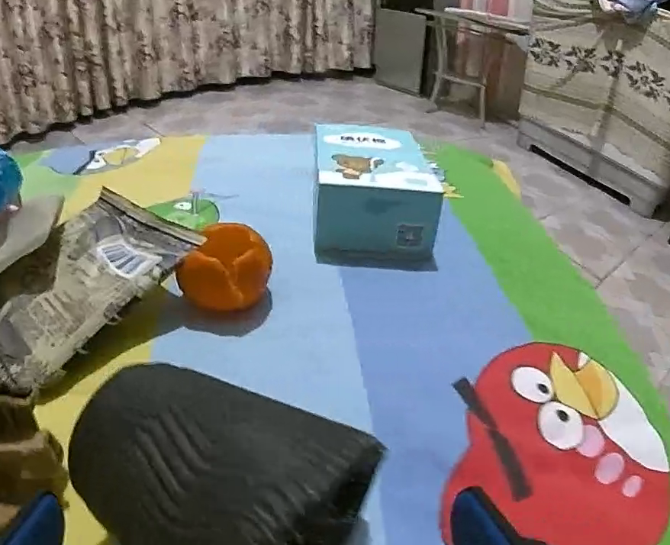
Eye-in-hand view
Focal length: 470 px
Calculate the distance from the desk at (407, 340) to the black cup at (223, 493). approximately 14.7 centimetres
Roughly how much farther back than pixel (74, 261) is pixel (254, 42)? approximately 222.0 centimetres
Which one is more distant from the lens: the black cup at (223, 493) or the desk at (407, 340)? the desk
